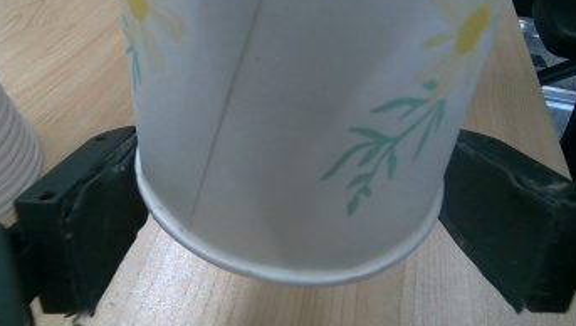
Q: Where in the image can you see any cup? If something is missing from the image, reply "absent".
A: (291, 108)
Q: Please report the distance between the lens and pixel (318, 247).
A: 6.5 centimetres
